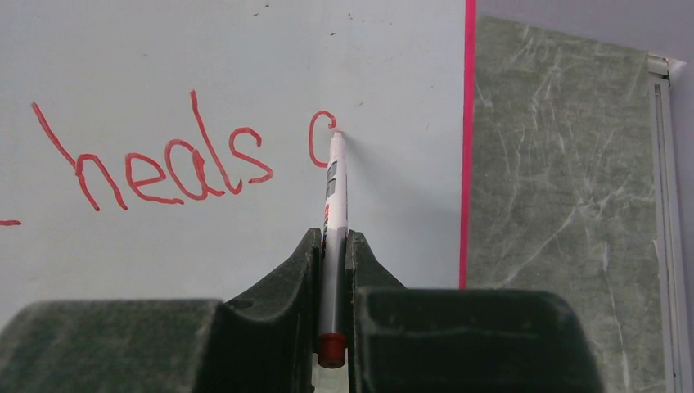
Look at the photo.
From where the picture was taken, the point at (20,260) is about 209 mm away.
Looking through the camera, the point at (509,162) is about 410 mm away.
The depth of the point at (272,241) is 231 mm.
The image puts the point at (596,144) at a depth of 423 mm.
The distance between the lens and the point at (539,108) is 436 mm.
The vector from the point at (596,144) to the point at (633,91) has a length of 104 mm.
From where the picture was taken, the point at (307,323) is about 91 mm away.
